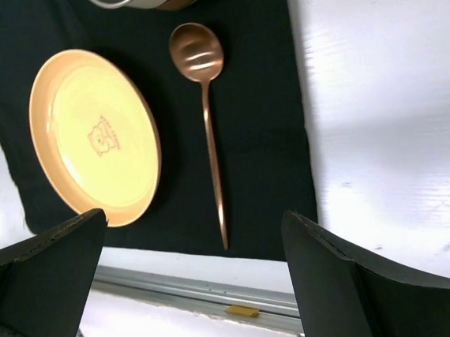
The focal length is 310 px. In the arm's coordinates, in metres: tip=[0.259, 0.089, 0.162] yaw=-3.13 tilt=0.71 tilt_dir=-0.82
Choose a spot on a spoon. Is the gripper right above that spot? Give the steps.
Spoon: pixel (196, 50)
Spot straight below the gripper: (282, 147)
Offset right in the image ≈ -0.075 m
Offset up in the image ≈ 0.077 m
Image right, in the arm's axes = (cos(yaw), sin(yaw)) = (cos(-3.13), sin(-3.13)) = (-1.000, -0.012)
Image up, in the arm's axes = (-sin(yaw), cos(yaw)) = (0.012, -1.000)
Move = offset right × image right + offset up × image up = -0.075 × (-1.000, -0.012) + 0.077 × (0.012, -1.000) = (0.076, -0.076) m
Goal = tip + move = (0.259, 0.089) + (0.076, -0.076) = (0.335, 0.013) m
Distance to move = √(0.076² + (-0.076)²) = 0.107 m
Lined up (within 0.02 m)? 0.107 ≥ 0.02, so no
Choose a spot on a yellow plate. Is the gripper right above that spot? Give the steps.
Yellow plate: pixel (95, 133)
Spot straight below the gripper: (282, 147)
Offset right in the image ≈ -0.220 m
Offset up in the image ≈ -0.011 m (as if seen from straight overhead; perspective puts the point's pixel above the landing spot)
Image right, in the arm's axes = (cos(yaw), sin(yaw)) = (cos(-3.13), sin(-3.13)) = (-1.000, -0.012)
Image up, in the arm's axes = (-sin(yaw), cos(yaw)) = (0.012, -1.000)
Move = offset right × image right + offset up × image up = -0.220 × (-1.000, -0.012) + (-0.011) × (0.012, -1.000) = (0.220, 0.014) m
Goal = tip + move = (0.259, 0.089) + (0.220, 0.014) = (0.479, 0.103) m
Distance to move = √(0.220² + 0.014²) = 0.220 m
Lined up (within 0.02 m)? 0.220 ≥ 0.02, so no
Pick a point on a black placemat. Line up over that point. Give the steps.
Black placemat: pixel (9, 31)
Spot straight below the gripper: (282, 147)
Offset right in the image ≈ -0.352 m
Offset up in the image ≈ 0.104 m
Image right, in the arm's axes = (cos(yaw), sin(yaw)) = (cos(-3.13), sin(-3.13)) = (-1.000, -0.012)
Image up, in the arm's axes = (-sin(yaw), cos(yaw)) = (0.012, -1.000)
Move = offset right × image right + offset up × image up = -0.352 × (-1.000, -0.012) + 0.104 × (0.012, -1.000) = (0.353, -0.100) m
Goal = tip + move = (0.259, 0.089) + (0.353, -0.100) = (0.612, -0.011) m
Distance to move = √(0.353² + (-0.100)²) = 0.367 m
Lined up to begin with (within 0.02 m)? 0.367 ≥ 0.02, so no
